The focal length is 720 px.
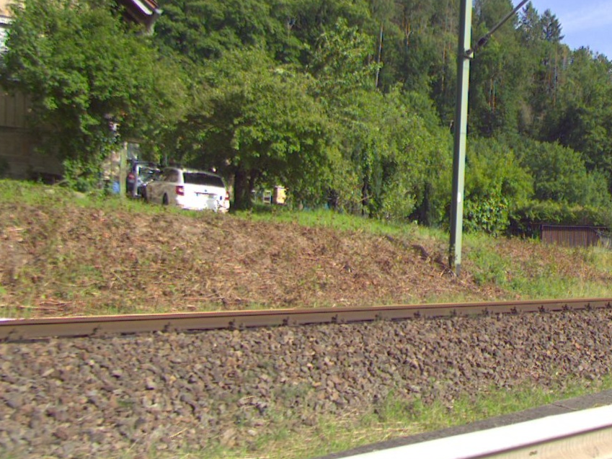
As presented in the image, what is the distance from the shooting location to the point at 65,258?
1193cm

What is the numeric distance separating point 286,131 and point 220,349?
50.5ft

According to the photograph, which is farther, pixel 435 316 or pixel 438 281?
pixel 438 281

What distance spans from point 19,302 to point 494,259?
38.3ft

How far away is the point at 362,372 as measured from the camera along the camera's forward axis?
250 inches

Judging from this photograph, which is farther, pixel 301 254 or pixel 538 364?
pixel 301 254

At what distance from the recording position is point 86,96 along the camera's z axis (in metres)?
17.5

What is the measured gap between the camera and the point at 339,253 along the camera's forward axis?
15.1 metres

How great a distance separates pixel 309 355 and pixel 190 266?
249 inches

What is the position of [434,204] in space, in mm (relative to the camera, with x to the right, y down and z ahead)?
(4595, -872, 25237)

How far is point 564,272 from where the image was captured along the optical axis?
1902 centimetres

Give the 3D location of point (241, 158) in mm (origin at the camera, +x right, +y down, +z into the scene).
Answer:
(-1884, -2060, 22855)

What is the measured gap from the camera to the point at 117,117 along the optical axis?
18027 mm

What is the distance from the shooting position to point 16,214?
12942 mm

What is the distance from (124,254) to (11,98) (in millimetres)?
8425

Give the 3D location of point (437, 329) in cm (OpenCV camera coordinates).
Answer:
(141, 104, 754)

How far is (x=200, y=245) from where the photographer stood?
13.9 meters

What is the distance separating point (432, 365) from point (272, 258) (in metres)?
7.74

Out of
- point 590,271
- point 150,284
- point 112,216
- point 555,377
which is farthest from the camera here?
point 590,271

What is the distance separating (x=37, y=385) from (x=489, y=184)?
21.4 meters

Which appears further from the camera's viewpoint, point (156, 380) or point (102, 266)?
point (102, 266)

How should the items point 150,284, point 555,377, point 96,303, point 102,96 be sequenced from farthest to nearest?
1. point 102,96
2. point 150,284
3. point 96,303
4. point 555,377

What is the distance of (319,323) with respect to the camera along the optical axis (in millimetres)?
7421
